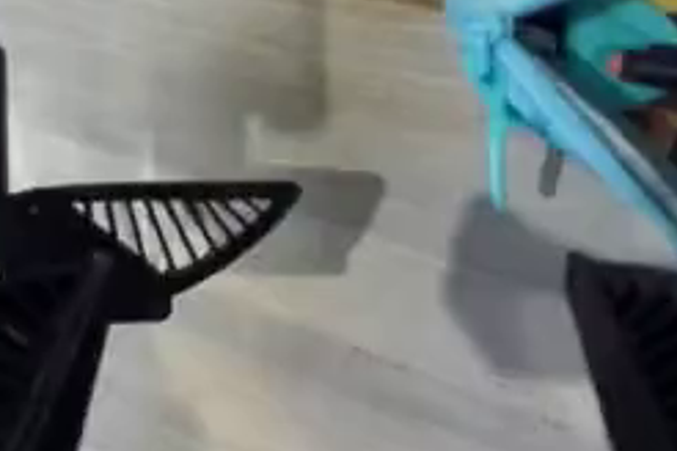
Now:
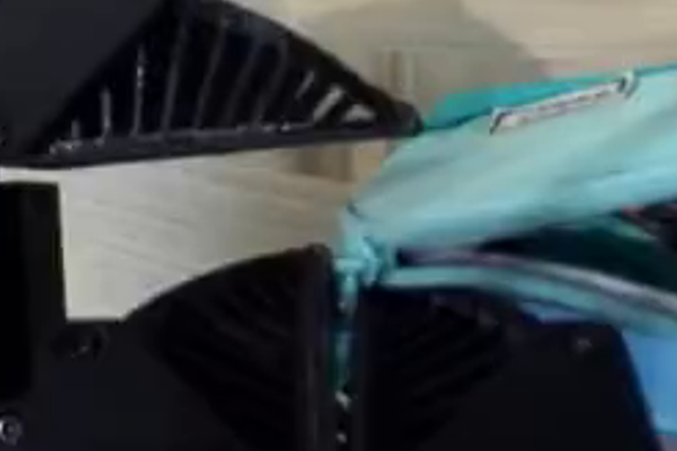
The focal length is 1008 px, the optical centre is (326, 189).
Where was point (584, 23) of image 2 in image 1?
out of view
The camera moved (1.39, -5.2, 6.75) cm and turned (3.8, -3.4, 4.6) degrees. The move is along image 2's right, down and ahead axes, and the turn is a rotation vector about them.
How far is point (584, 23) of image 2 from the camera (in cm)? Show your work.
In image 1: out of view, so can't triangulate
Estimated depth ≈ 29.9 cm
